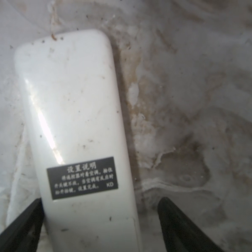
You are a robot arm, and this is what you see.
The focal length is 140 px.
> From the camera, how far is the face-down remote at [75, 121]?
Roughly 3 inches from the viewpoint.
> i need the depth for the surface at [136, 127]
4 inches from the camera.
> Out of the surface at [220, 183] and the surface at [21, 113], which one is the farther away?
The surface at [220, 183], it's more distant.
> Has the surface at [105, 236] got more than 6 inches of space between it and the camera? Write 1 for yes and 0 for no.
0
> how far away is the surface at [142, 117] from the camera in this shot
It's roughly 4 inches from the lens.
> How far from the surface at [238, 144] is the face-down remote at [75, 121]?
The distance is about 4 inches.
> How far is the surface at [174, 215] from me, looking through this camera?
The surface at [174, 215] sits about 3 inches away.
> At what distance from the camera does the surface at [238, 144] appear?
Somewhere near 4 inches.
